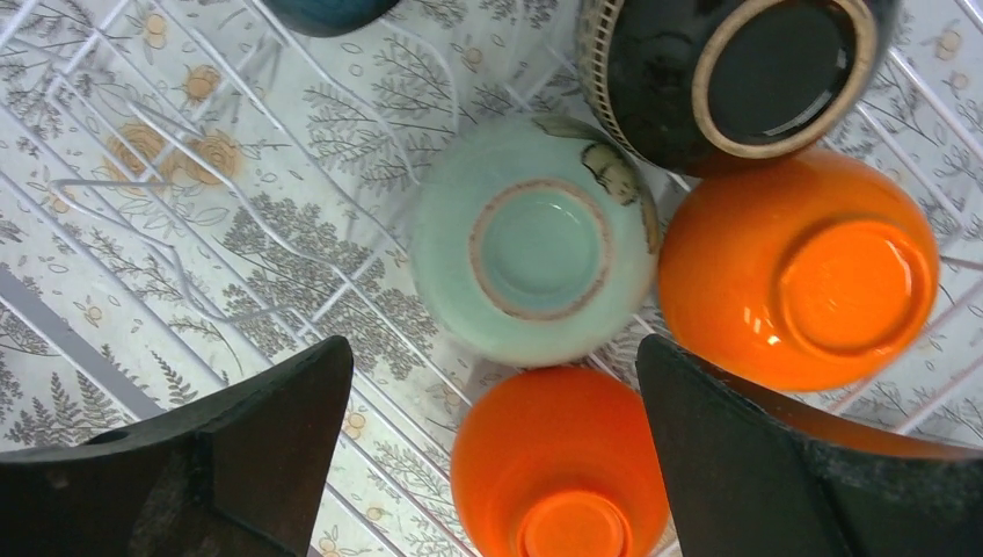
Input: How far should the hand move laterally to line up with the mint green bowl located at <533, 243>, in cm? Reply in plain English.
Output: Taken left-right from the claw, the mint green bowl located at <533, 243> is located 1.4 cm right.
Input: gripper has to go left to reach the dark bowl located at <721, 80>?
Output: no
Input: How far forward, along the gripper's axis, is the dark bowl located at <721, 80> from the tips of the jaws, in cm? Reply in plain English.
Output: The forward distance from the fingertips along the tool axis to the dark bowl located at <721, 80> is 6.9 cm.
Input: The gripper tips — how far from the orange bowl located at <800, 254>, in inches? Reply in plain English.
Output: From the end effector fingertips to the orange bowl located at <800, 254> it is 4.9 in.
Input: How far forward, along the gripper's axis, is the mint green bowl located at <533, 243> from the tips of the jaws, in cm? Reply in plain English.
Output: The approach-axis offset between the TCP and the mint green bowl located at <533, 243> is 4.5 cm.
